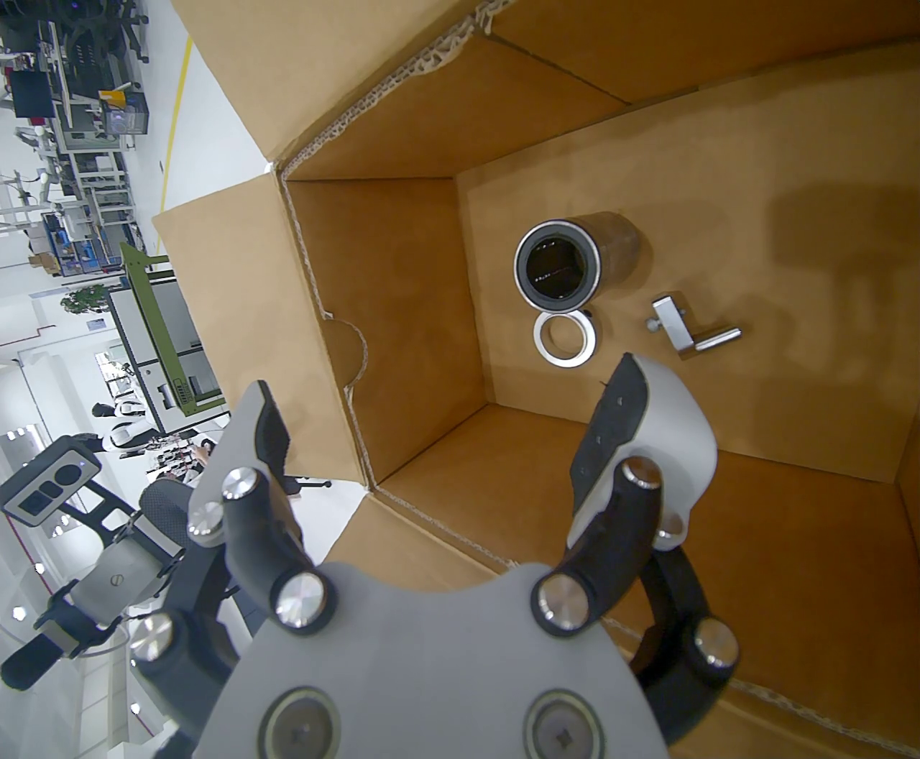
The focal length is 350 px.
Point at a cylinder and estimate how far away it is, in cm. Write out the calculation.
Location: (566, 259)
Opposite edges: (570, 217), (584, 304)
Size in pixels = √((584 - 570)² + (304 - 217)²) = 88 px
True size ≈ 4.5 cm
Depth = focal length · true size / size in pixels = 350 · 4.5 / 88 = 17.9 cm
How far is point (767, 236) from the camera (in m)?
0.169
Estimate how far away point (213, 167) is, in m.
2.119
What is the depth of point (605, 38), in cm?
10.8
